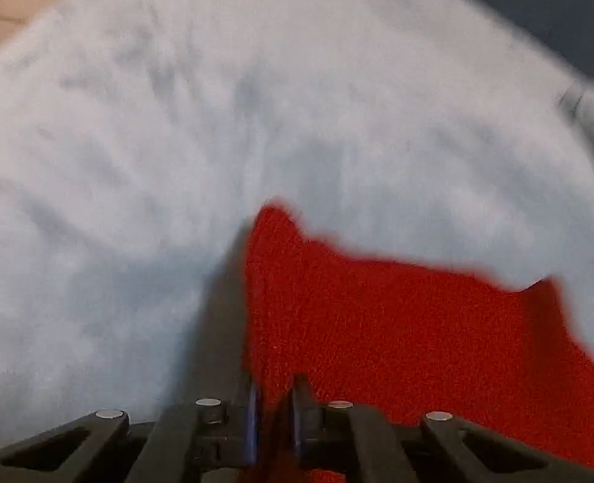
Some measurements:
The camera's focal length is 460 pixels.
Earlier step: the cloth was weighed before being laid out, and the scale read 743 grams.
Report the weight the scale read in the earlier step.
The scale read 743 grams.
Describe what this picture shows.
A black two-jaw gripper is at a piece of red fabric lying on a mottled pale blue and white cloth surface.
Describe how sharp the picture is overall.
Soft and somewhat blurry
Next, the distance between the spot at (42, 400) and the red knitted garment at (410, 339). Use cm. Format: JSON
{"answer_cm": 19.3}
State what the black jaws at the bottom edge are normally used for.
Gripping and holding objects
